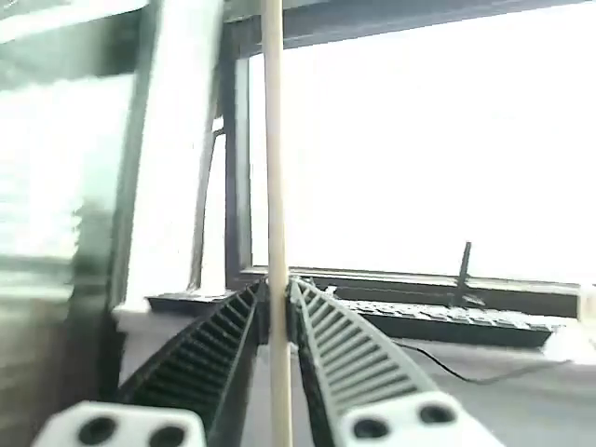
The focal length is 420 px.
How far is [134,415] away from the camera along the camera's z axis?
2.91 inches

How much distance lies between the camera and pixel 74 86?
20.96 inches

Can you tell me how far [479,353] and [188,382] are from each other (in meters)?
0.350

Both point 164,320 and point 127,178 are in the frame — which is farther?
point 127,178

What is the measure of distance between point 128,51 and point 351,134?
355 mm

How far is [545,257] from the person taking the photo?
61.5 cm

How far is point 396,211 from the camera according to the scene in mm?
680

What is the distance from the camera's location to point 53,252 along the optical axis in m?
0.515

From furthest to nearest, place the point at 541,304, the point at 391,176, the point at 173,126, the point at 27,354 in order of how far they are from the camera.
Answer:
the point at 391,176, the point at 173,126, the point at 541,304, the point at 27,354

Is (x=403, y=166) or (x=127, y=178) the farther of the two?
(x=403, y=166)

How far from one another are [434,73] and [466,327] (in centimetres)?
42.5

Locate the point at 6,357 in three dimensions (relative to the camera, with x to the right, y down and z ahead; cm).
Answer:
(-31.9, 14.7, 46.2)

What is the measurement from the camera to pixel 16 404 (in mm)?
468

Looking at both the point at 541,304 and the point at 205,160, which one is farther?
the point at 205,160

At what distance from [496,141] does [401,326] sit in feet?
1.222

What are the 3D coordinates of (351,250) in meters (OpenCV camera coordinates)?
(0.092, 0.045, 0.707)

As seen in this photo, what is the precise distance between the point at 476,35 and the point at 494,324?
456mm

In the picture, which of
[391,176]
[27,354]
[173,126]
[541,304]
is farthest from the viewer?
[391,176]

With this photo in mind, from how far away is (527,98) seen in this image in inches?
24.08

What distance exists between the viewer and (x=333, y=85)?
0.706 meters

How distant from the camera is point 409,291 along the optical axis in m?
0.643

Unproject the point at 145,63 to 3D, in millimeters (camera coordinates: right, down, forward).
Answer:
(-216, -227, 602)

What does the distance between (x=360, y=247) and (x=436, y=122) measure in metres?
0.230
